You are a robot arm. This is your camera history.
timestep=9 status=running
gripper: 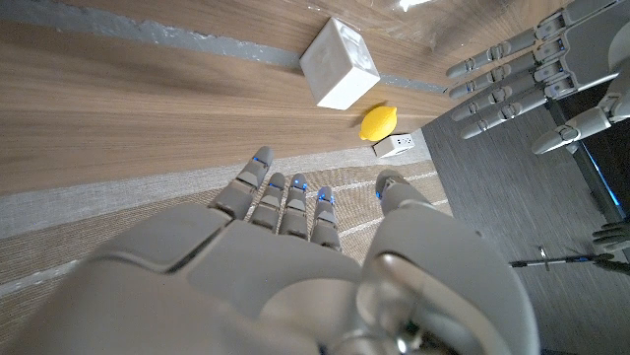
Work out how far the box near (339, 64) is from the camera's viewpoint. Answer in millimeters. Roughly 206 millimeters.
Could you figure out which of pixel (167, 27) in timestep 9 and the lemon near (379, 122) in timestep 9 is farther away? The lemon near (379, 122) in timestep 9.
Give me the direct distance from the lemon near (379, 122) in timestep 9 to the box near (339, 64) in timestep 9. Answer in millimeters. Roughly 251 millimeters.
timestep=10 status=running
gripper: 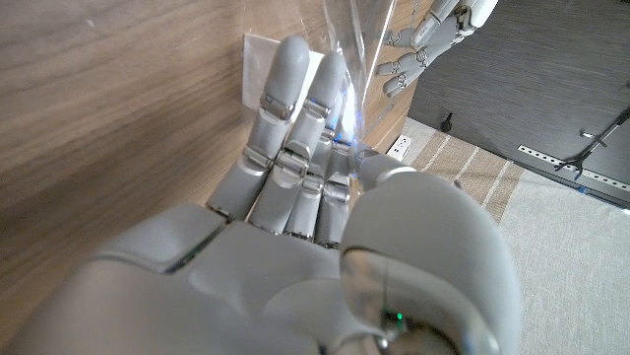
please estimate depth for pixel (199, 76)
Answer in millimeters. Roughly 159 millimeters.
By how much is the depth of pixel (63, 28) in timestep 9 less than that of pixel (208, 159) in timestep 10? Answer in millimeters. 66 millimeters.
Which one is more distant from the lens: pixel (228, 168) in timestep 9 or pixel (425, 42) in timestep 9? Pixel (228, 168) in timestep 9.
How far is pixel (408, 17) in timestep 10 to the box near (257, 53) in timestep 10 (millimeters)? Roughly 445 millimeters.
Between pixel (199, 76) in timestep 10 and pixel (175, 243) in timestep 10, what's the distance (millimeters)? Roughly 136 millimeters.
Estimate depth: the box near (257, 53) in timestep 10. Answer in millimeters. Roughly 180 millimeters.
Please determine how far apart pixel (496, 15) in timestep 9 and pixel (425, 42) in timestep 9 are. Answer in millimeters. Roughly 113 millimeters.
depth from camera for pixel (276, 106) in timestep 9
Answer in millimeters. Roughly 307 millimeters.
